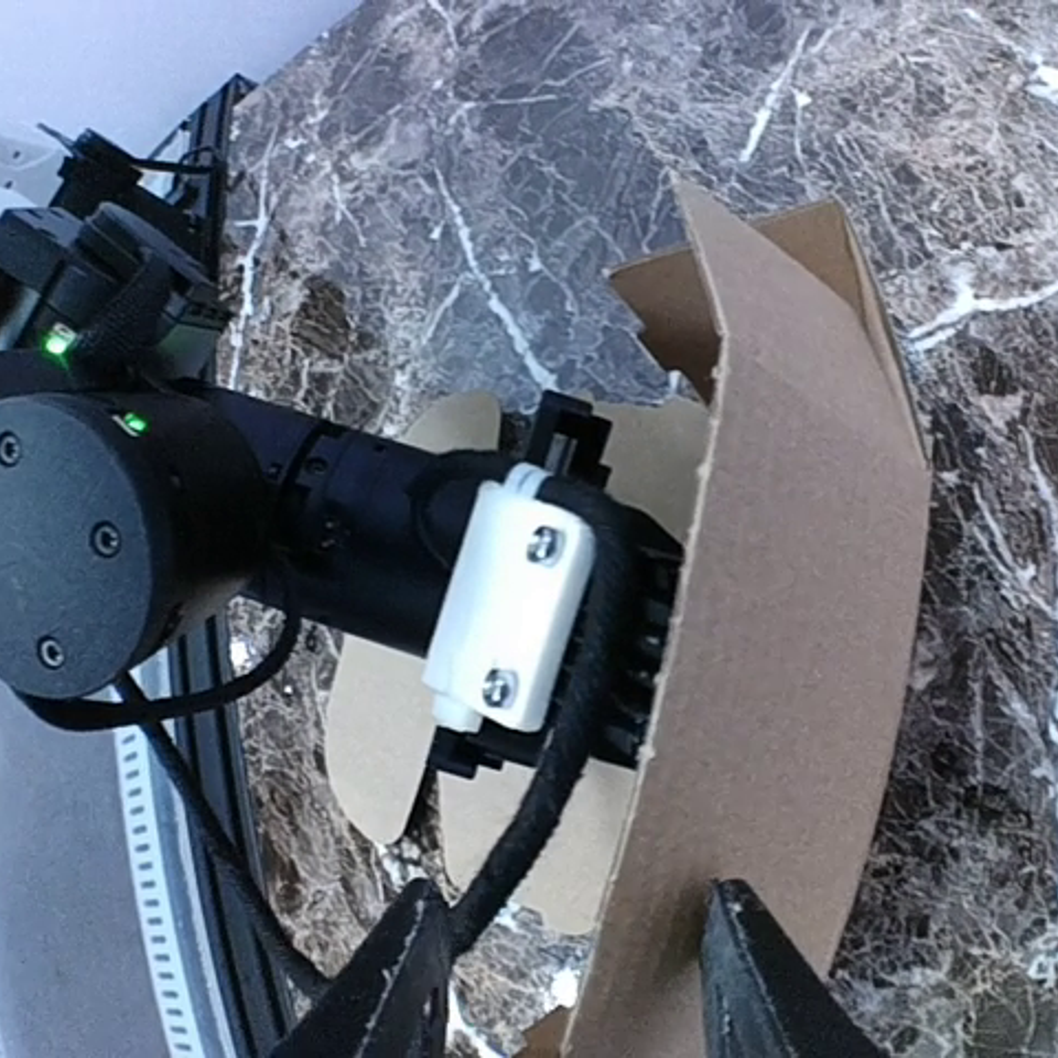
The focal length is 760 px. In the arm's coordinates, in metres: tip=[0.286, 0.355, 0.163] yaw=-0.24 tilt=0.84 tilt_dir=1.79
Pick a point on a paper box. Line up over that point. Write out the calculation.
Paper box: pixel (796, 596)
Going straight down, the gripper lands at: (790, 810)
Gap right in the image ≈ 0.027 m
Gap up in the image ≈ 0.045 m
Image right, in the arm's axes = (cos(yaw), sin(yaw)) = (cos(-0.24), sin(-0.24)) = (0.971, -0.238)
Image up, in the arm's axes = (-sin(yaw), cos(yaw)) = (0.238, 0.971)
Move = gap right * image right + gap up * image up = 0.027 * (0.971, -0.238) + 0.045 * (0.238, 0.971) = (0.037, 0.037) m
Target = tip + move = (0.286, 0.355) + (0.037, 0.037) = (0.323, 0.392) m
Length of the move = sqrt(0.037^2 + 0.037^2) = 0.052 m
Already lined up (within 0.02 m)? 0.052 >= 0.02, so no
